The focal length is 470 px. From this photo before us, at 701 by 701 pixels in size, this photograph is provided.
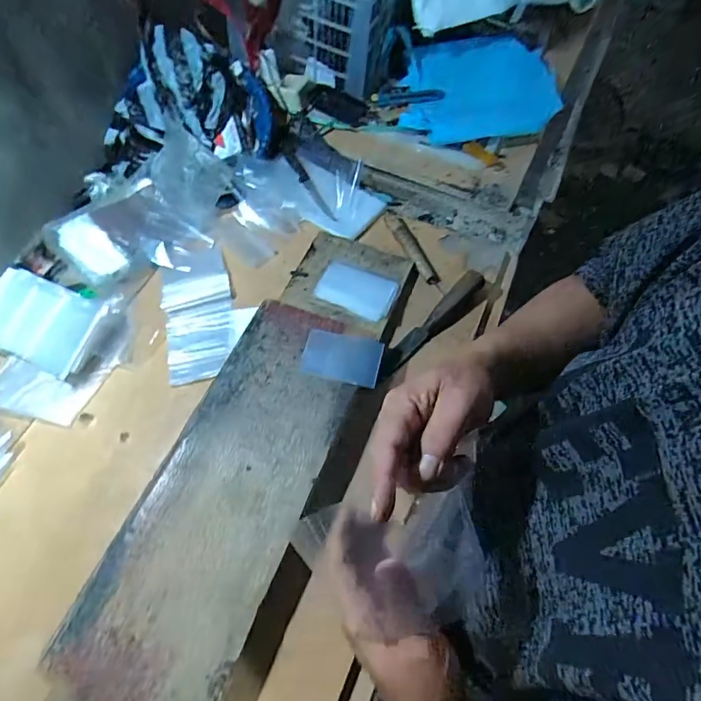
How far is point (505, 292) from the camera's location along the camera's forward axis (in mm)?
716

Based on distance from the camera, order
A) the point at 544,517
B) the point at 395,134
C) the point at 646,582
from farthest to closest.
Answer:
the point at 395,134 > the point at 544,517 > the point at 646,582

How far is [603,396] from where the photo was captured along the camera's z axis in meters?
0.31

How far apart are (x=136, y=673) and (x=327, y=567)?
0.679 ft

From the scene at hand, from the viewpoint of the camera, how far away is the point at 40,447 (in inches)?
23.74

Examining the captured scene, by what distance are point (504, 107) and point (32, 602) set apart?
1137mm

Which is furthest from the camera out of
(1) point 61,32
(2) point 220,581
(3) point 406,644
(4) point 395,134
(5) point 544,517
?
(4) point 395,134

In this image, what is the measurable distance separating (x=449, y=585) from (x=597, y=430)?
0.17 metres

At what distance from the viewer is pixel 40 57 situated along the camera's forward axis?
0.65 m

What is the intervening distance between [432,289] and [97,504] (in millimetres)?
549

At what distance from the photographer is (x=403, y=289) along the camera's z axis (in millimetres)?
690

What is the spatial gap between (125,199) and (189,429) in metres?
0.44

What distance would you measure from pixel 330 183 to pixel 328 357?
373mm

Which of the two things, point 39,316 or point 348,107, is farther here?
point 348,107

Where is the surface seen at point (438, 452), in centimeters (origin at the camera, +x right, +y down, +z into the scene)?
(5.9, 6.8, 30.9)

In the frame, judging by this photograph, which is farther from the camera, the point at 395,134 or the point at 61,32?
the point at 395,134

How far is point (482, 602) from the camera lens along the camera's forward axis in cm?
35.7

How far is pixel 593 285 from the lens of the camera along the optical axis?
41.5 cm

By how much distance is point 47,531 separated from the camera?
57.9 centimetres

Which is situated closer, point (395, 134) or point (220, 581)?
point (220, 581)

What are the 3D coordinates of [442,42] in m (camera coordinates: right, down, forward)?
(0.159, -0.531, 0.801)

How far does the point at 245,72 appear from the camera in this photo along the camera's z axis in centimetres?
81.1

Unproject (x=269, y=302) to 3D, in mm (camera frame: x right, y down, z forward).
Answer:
(-114, -67, 655)
